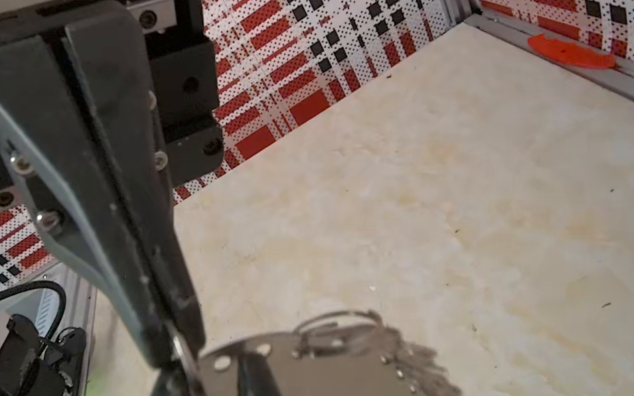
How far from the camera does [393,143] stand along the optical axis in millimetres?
634

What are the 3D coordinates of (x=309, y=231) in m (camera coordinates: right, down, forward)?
(-0.015, 0.037, 0.593)

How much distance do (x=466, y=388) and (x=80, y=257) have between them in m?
0.373

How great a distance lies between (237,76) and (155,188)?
68.0 centimetres

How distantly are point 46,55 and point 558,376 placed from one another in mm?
417

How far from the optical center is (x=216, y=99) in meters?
0.162

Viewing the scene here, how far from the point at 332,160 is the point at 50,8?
0.555 m

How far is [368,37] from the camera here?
78.2 cm

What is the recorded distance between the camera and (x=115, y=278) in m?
0.084

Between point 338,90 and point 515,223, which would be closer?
point 515,223

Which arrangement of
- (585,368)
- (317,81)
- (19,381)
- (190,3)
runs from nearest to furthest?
(190,3) → (585,368) → (19,381) → (317,81)

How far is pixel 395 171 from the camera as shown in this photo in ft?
1.978

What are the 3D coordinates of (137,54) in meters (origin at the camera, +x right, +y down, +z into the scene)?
(-0.048, -0.036, 0.109)

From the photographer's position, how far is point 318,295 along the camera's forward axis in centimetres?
52.8

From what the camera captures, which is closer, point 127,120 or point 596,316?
point 127,120

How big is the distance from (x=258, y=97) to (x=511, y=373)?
20.60 inches

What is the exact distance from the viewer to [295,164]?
27.18 inches

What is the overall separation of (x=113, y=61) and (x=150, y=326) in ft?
0.209

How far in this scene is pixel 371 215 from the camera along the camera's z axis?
0.571m

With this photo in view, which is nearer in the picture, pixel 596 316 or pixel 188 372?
pixel 188 372

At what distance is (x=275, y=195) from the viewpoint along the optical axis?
66.5cm

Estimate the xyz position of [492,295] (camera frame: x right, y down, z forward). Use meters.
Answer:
(0.147, 0.077, 0.458)

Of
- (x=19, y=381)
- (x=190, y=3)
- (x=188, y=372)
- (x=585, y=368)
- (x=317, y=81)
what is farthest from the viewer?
(x=317, y=81)
